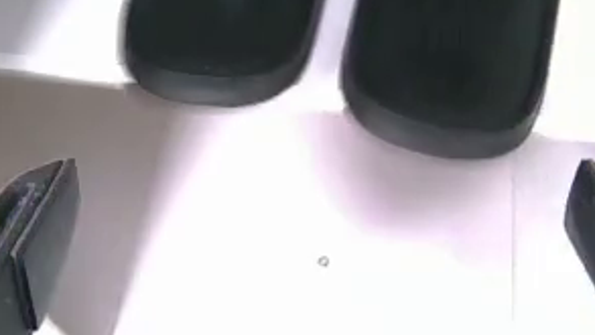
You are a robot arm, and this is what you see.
Query: Give me the range from the camera to the spot at pixel (577, 27). I need it in cm.
Result: Approximately 27.6 cm.
Query: So how far away from us is the spot at pixel (197, 61) in this picture (cm)?
Result: It's 25.5 cm away.
Query: Distance of the spot at pixel (202, 19) relative to the spot at pixel (84, 65) (cm)?
Result: Around 5.9 cm, point to point.
Query: Quick check: how far is the spot at pixel (577, 27) from the spot at pixel (437, 112) (cm)?
Result: Looks like 8.7 cm.
Query: The spot at pixel (202, 19) is how far from the camera (cm)?
Result: Looks like 26.2 cm.
Query: Figure out whether the spot at pixel (84, 65) or the spot at pixel (437, 112) is nearer the camera.
Result: The spot at pixel (437, 112) is the nearer one.
